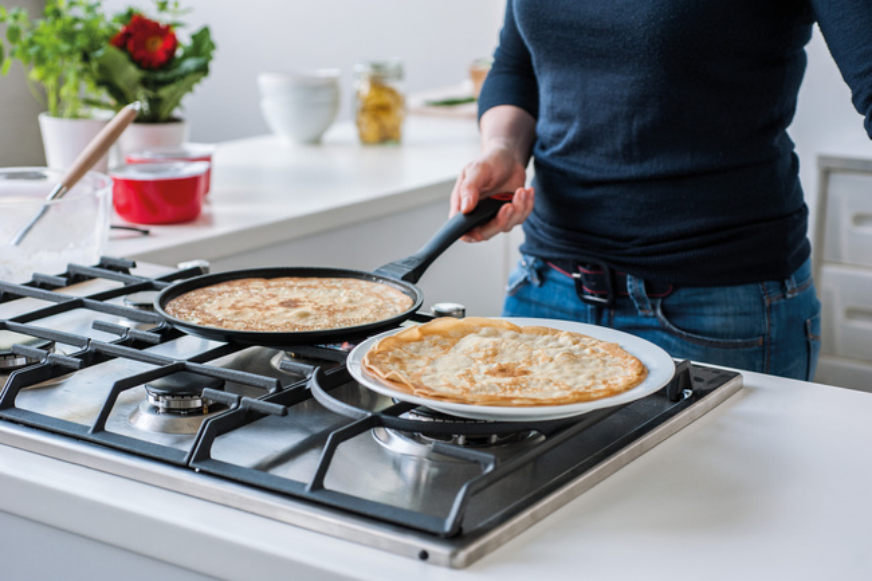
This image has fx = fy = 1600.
Operator: The glass jar seen at x=378, y=101 width in centimeters? Leave out the unit.
Robot: 9
Operator: How long is the white plate seen at x=534, y=413 in centimeters? Leave out the unit.
Robot: 27
Operator: the frying pan seen at x=383, y=277 vs the pink lidded container seen at x=160, y=191, which is further away
Robot: pink lidded container
Operator: Which one is deeper in the image, the glass jar seen at x=378, y=101 or the pancake on plate seen at x=502, y=362?
Robot: glass jar
Operator: I'd like the distance from the camera to the white plate seen at x=534, y=413. Report lengths in centimeters. Leave out the unit.
Robot: 129
Operator: The glass jar seen at x=378, y=101: how long in centimeters? Leave out the unit.
Robot: 15
